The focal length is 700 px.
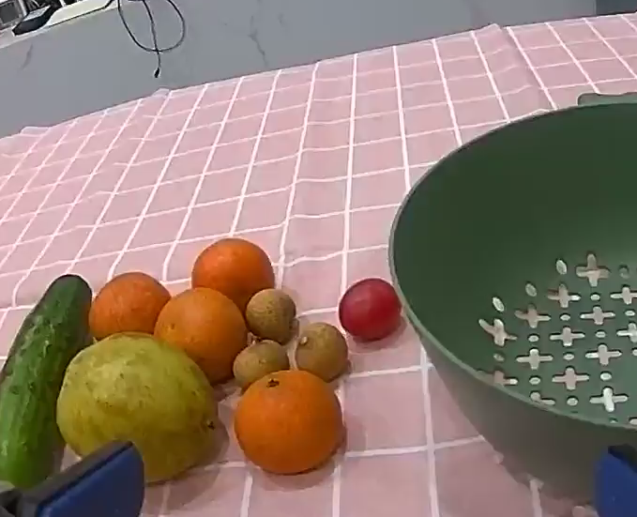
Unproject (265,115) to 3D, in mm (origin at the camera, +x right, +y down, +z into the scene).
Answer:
(-46, -121, 587)

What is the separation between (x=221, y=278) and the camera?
35.2 centimetres

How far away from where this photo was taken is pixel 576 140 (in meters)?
0.312

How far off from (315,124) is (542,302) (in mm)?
285

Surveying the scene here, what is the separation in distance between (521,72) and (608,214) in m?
0.266

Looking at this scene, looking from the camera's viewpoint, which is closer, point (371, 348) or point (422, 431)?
point (422, 431)

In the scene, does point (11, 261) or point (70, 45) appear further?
point (70, 45)

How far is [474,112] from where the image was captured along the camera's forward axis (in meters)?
0.512

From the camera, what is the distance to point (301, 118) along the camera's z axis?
0.566 meters

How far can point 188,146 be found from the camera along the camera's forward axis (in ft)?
1.884

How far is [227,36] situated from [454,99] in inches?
51.43

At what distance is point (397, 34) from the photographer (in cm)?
171.2

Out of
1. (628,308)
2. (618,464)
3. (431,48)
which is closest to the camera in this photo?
(618,464)

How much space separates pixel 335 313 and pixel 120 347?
4.87 inches

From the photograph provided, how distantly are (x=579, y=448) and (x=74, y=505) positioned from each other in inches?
5.57

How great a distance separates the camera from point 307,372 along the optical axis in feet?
0.947

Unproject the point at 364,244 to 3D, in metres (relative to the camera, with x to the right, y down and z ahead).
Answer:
(0.026, -0.008, 0.406)

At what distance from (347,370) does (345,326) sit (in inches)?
0.85

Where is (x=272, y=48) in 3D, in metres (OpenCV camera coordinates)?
(-0.122, -0.537, 1.740)

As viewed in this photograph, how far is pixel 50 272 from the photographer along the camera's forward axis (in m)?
0.461

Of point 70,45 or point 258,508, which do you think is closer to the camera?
point 258,508

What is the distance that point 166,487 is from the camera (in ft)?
0.945

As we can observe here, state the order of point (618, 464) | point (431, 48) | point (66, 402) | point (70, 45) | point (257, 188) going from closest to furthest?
point (618, 464) → point (66, 402) → point (257, 188) → point (431, 48) → point (70, 45)
